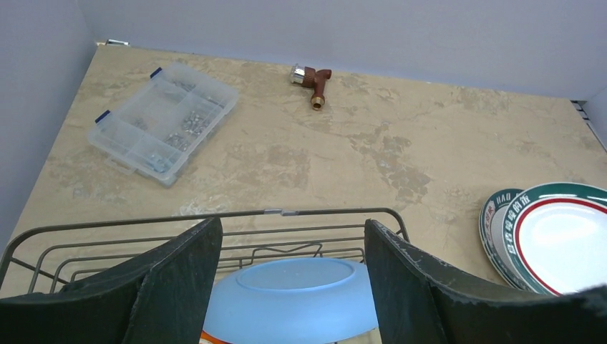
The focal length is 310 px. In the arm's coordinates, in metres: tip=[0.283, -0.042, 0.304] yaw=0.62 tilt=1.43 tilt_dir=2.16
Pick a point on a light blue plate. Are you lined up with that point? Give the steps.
Light blue plate: at (298, 300)
Where the gripper would land if it went straight down: (269, 289)
Gap right in the image ≈ 0.022 m
Gap up in the image ≈ -0.010 m
Image right, in the arm's axes = (cos(yaw), sin(yaw)) = (cos(0.62), sin(0.62)) = (0.814, 0.581)
Image up, in the arm's axes = (-sin(yaw), cos(yaw)) = (-0.581, 0.814)
Move = gap right × image right + gap up × image up = 0.022 × (0.814, 0.581) + (-0.010) × (-0.581, 0.814) = (0.024, 0.005) m
Goal = tip + move = (0.283, -0.042) + (0.024, 0.005) = (0.307, -0.037) m
Length of the move = √(0.024² + 0.005²) = 0.025 m
Lined up (within 0.02 m)? 0.025 ≥ 0.02, so no
